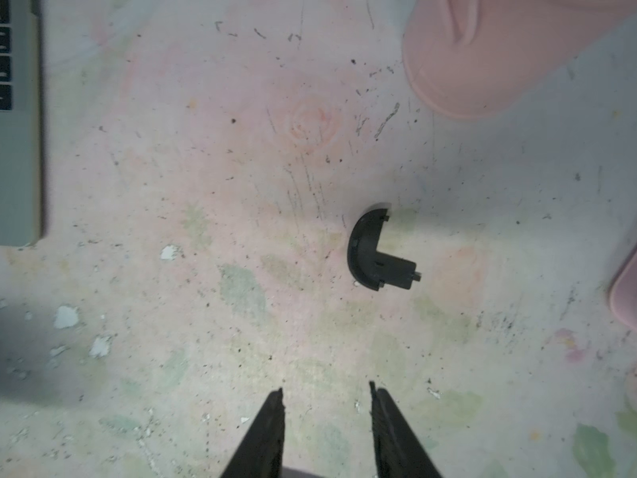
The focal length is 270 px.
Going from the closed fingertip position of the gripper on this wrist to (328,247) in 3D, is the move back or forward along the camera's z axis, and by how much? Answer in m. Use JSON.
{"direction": "forward", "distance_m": 0.110}

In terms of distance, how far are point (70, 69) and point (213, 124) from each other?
11.6 cm

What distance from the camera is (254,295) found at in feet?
0.687

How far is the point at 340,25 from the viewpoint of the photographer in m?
0.197

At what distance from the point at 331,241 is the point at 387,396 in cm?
12.7

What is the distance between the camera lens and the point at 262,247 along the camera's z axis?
8.16 inches

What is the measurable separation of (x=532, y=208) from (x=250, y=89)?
0.221 metres

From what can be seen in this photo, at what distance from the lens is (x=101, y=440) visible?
0.731 feet

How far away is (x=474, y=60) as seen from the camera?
0.143m

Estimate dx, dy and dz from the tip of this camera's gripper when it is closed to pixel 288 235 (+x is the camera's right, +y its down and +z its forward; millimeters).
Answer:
(-25, -56, 112)

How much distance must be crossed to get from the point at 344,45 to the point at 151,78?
0.146m

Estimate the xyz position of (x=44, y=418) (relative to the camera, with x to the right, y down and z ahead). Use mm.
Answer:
(-232, 142, 225)

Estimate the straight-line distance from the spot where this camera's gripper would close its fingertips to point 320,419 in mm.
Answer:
142

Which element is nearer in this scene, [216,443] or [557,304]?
[557,304]

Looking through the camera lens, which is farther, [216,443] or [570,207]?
[216,443]

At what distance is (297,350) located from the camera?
209mm

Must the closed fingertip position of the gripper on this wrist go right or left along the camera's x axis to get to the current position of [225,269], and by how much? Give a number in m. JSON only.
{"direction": "left", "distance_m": 0.074}

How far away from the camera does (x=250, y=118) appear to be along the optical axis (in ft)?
0.668

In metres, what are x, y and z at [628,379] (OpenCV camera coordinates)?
(0.231, 0.097, 0.193)

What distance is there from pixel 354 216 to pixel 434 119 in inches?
3.40

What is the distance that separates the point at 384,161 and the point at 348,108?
4.5 centimetres

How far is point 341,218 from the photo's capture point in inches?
7.97

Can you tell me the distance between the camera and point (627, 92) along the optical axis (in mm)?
186

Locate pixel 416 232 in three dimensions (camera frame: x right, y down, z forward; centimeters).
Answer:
(7.3, -0.4, 19.9)
